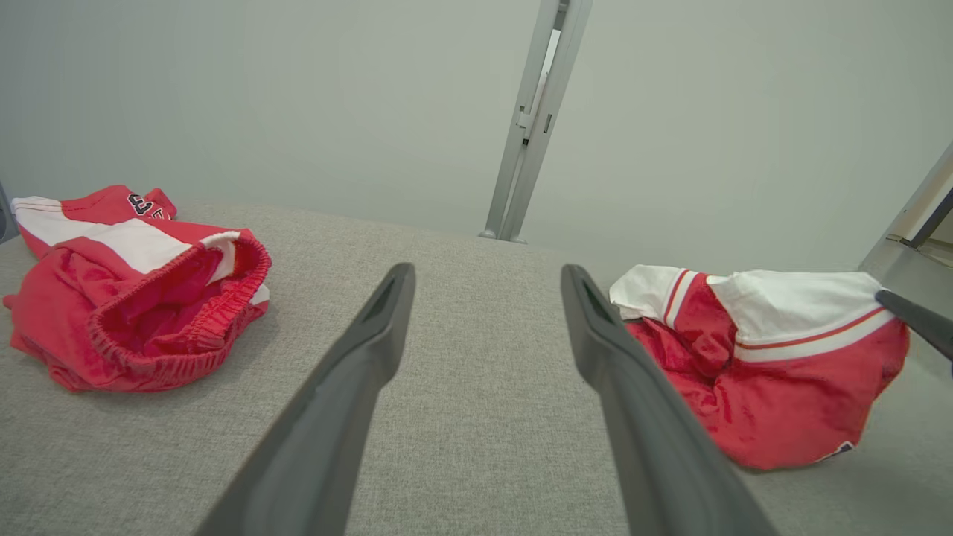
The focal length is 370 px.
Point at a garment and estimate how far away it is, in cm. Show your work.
Pixel: (776, 345)
Edges: (754, 466), (761, 271)
Size in the image = √((761 − 754)² + (466 − 271)²) = 195 px
Real size ≈ 14.2 cm
Distance = focal length × real size ÷ size in the image = 370 × 14.2 ÷ 195 = 26.9 cm
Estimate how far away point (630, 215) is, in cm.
81.0
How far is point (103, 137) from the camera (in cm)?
64.8
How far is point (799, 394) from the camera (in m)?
0.26
